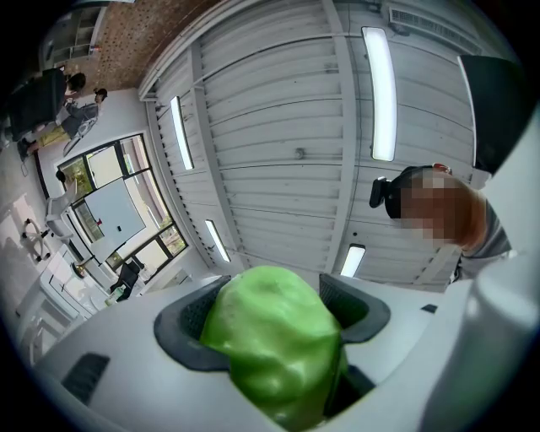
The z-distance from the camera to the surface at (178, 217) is 321 cm.
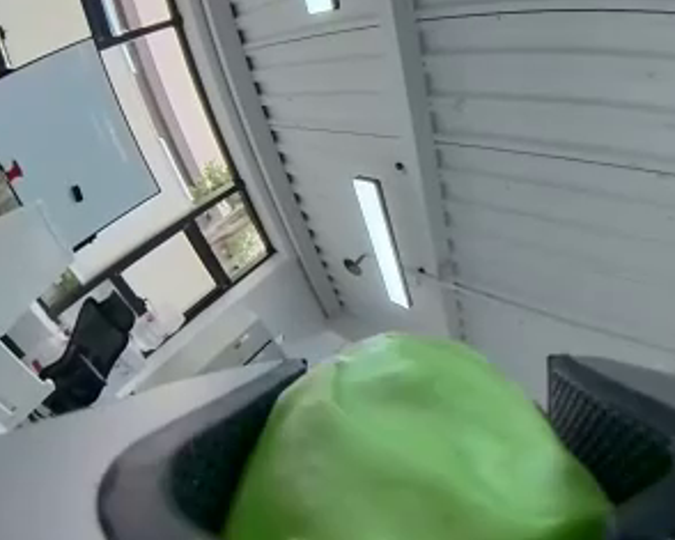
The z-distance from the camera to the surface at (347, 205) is 309 cm.
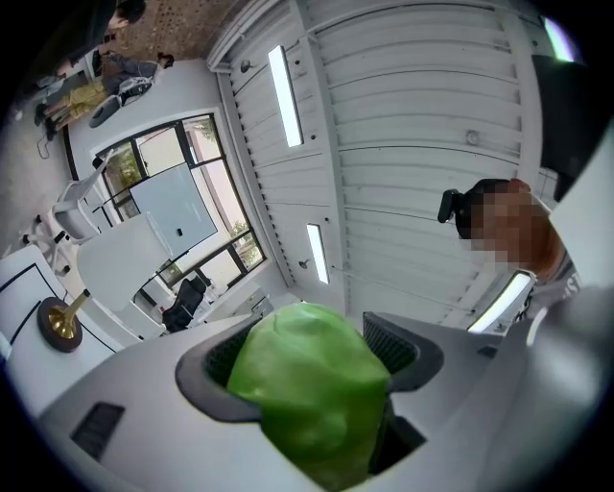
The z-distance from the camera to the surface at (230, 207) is 287 cm.
